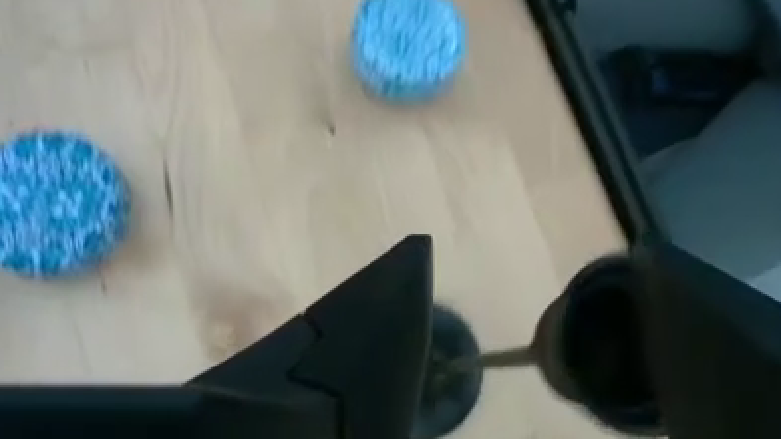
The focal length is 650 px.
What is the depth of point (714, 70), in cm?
82.9
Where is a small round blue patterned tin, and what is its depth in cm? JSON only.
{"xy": [42, 195], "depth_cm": 27.9}
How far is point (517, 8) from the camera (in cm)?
42.7
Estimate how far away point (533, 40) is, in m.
0.422
